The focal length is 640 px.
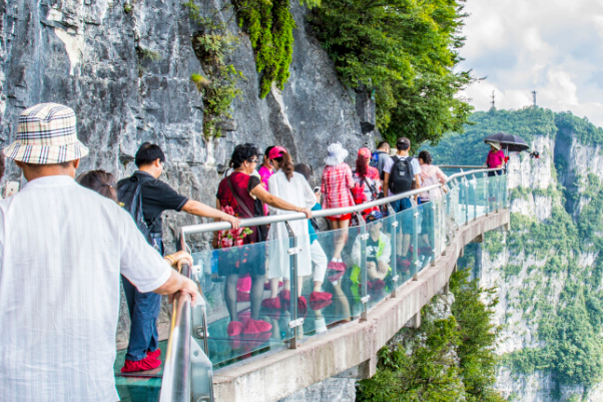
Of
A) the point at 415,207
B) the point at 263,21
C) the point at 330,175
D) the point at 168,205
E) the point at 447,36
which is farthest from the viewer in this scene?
the point at 447,36

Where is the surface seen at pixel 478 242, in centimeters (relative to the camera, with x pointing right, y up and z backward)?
(470, -108, -1634)

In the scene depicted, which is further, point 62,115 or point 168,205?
point 168,205

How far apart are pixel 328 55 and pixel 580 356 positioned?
191ft

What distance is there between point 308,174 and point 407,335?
412cm

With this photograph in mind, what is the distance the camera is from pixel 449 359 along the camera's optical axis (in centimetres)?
1159

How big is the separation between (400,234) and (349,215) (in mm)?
901

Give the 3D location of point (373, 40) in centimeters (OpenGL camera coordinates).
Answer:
(173, 372, -1470)

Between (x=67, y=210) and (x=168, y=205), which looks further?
(x=168, y=205)

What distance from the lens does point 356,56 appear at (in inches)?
595

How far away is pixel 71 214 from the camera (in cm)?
234

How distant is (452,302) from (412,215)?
5.60 meters

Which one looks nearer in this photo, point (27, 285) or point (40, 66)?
point (27, 285)

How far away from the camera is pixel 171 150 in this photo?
366 inches

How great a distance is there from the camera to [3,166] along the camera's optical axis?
4.11 m

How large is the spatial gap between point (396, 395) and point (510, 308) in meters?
55.3

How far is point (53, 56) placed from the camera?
7.76m

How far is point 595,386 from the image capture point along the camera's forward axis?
201ft

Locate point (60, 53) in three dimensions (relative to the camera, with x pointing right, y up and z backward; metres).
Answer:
(-2.69, 1.70, -7.84)

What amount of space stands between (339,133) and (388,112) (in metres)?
3.68

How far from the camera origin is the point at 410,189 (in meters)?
9.71

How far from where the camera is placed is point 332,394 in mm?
7825

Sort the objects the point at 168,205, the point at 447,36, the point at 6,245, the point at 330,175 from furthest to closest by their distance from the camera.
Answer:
1. the point at 447,36
2. the point at 330,175
3. the point at 168,205
4. the point at 6,245
